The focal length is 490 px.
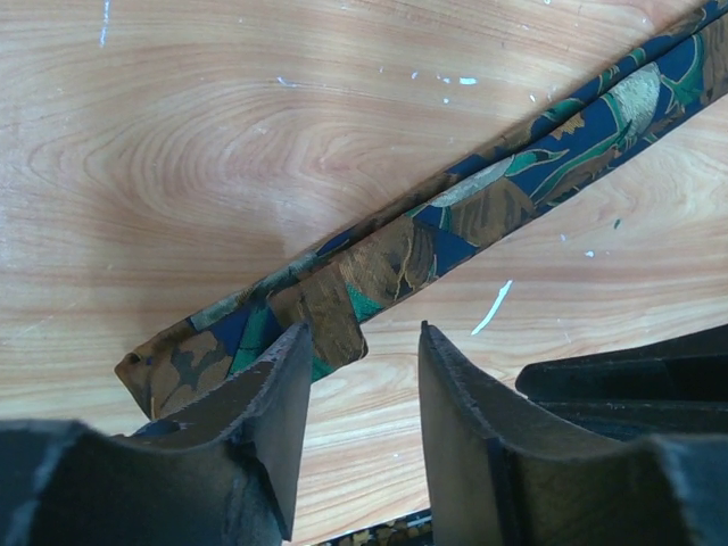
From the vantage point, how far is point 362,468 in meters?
0.230

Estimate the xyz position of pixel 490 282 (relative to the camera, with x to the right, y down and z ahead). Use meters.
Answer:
(0.062, 0.005, 0.239)

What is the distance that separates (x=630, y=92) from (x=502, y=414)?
0.218 meters

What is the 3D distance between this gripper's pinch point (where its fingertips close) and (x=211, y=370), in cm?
4.8

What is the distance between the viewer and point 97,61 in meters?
0.142

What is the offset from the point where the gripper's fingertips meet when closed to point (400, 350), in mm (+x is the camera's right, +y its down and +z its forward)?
(17, 16, 73)

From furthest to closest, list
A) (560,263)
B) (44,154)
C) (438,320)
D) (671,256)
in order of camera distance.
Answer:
(671,256)
(560,263)
(438,320)
(44,154)

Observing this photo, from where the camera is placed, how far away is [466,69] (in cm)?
20.2

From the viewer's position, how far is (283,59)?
0.166 m

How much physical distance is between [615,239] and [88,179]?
0.858 ft

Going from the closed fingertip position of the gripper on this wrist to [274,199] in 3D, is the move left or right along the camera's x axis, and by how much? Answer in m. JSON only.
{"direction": "left", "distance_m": 0.032}

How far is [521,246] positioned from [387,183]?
0.085 m

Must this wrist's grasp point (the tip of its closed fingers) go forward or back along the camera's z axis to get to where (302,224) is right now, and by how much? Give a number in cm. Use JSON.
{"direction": "forward", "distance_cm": 3.5}

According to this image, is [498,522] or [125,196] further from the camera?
[125,196]

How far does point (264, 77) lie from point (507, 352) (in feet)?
0.588

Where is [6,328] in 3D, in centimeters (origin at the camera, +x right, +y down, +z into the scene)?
(-10.7, 1.7, 14.7)

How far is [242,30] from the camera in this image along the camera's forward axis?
0.158 meters

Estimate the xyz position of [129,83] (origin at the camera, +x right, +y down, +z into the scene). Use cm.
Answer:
(-7.0, -5.6, 14.7)

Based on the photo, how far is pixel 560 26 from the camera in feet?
0.721

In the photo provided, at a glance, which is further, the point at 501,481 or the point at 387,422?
the point at 387,422

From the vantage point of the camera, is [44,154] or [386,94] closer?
[44,154]

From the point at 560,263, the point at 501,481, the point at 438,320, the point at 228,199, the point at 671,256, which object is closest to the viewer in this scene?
the point at 501,481

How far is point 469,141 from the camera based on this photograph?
0.212m

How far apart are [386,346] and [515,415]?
0.137 metres

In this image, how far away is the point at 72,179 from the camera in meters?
0.146

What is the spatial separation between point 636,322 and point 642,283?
0.026m

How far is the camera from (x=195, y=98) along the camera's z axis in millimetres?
156
